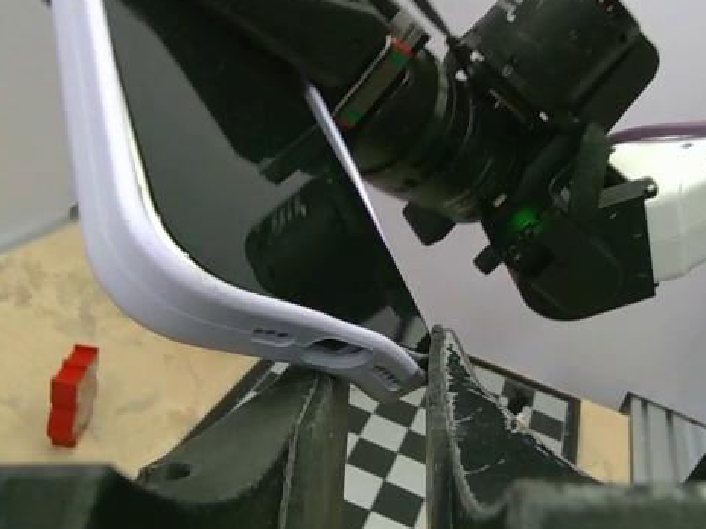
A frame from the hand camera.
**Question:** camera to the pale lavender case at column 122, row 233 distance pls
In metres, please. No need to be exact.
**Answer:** The camera is 0.09 metres from the pale lavender case at column 122, row 233.

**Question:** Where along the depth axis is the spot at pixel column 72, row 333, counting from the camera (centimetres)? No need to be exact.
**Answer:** About 65 centimetres from the camera.

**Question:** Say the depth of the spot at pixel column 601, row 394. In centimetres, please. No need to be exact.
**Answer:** About 77 centimetres.

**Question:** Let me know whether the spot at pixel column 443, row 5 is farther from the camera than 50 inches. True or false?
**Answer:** False.

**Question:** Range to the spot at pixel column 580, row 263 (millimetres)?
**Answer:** Approximately 282 millimetres.

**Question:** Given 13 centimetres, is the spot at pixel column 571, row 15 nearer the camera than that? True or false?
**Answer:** False.

